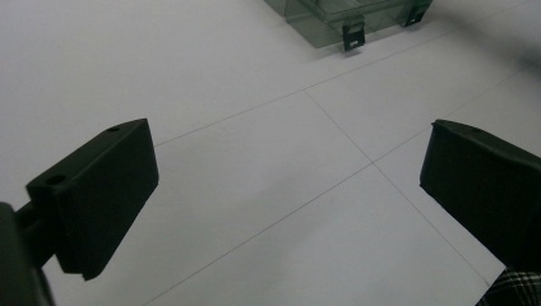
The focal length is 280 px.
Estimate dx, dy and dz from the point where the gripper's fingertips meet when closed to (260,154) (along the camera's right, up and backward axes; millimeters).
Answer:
(-12, -6, -101)

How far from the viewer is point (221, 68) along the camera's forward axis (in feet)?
0.843

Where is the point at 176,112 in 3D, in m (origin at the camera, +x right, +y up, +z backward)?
(-0.074, 0.032, -0.219)

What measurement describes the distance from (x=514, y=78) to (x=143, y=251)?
0.423m

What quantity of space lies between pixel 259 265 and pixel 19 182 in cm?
15.5

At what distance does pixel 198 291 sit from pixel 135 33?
0.242 m

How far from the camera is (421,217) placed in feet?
0.652

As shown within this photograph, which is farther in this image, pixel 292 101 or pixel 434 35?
pixel 434 35

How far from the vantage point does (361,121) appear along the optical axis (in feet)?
0.804

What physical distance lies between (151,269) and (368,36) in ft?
1.064

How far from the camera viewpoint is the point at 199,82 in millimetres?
243

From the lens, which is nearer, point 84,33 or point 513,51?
point 84,33

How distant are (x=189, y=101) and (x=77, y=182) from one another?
0.588 feet

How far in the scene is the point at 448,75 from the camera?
1.007 feet

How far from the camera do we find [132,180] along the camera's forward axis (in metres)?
0.078

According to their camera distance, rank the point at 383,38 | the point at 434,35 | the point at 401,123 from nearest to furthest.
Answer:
the point at 401,123
the point at 383,38
the point at 434,35

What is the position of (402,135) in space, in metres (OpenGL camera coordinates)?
(0.116, 0.015, -0.243)

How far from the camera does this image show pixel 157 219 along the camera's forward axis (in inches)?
6.67

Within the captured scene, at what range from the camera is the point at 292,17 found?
0.309m

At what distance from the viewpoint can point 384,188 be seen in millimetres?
209

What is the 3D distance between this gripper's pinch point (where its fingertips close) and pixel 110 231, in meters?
0.064

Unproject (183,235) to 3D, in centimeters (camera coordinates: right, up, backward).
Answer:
(-5.3, -4.9, -16.7)

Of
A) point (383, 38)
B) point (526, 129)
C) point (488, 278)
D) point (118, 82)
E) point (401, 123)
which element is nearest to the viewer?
point (488, 278)

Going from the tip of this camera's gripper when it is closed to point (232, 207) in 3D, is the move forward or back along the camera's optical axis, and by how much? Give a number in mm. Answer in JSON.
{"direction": "forward", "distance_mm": 74}

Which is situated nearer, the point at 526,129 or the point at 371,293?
the point at 371,293

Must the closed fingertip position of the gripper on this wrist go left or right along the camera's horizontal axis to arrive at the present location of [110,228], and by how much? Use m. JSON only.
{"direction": "left", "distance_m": 0.044}

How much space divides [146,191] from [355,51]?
0.286 metres
